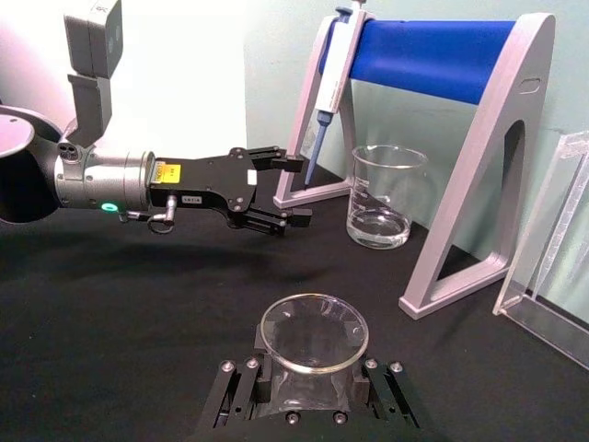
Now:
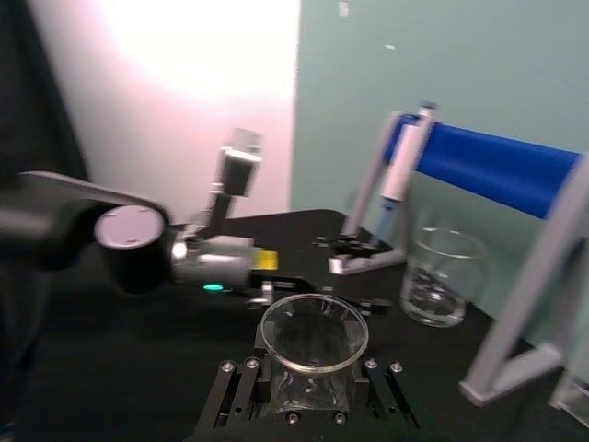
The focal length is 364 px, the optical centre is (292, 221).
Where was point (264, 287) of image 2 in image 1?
[168, 204]
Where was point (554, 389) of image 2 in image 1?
[497, 298]
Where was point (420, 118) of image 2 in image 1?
[348, 13]
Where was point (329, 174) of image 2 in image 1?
[279, 110]
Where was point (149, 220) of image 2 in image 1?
[15, 130]
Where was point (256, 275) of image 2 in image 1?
[155, 190]
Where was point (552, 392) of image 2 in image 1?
[495, 301]
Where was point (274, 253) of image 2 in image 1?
[178, 166]
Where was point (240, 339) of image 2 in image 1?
[163, 273]
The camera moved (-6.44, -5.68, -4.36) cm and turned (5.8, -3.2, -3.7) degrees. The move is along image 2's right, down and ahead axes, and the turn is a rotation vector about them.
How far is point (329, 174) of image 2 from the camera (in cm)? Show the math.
Same point in image 1: (279, 110)
Lens distortion: small
Without the rotation = (279, 110) rotated by (-5.8, 3.2, 3.7) degrees = (305, 149)
Shift in y = 149 - 174 = -25 px
Pixels from centre = 149 - 221 = -72 px
Depth = (focal length * move down - pixels from centre * move ahead) / shift = (364 * (-5.68) - (-72) * (-4.36)) / (-25) = (-2067.52 - 313.92) / (-25) = -2381.44 / (-25) = 95.3 cm
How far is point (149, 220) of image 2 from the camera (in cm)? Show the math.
Same point in image 1: (15, 130)
Lens distortion: small
Without the rotation = (15, 130) rotated by (-5.8, 3.2, 3.7) degrees = (56, 155)
Shift in x = 56 - 149 = -93 px
Pixels from centre = 56 - 292 = -236 px
Depth = (focal length * move right - pixels from centre * move ahead) / shift = (364 * (-6.44) - (-236) * (-4.36)) / (-93) = (-2344.16 - 1028.96) / (-93) = -3373.12 / (-93) = 36.3 cm
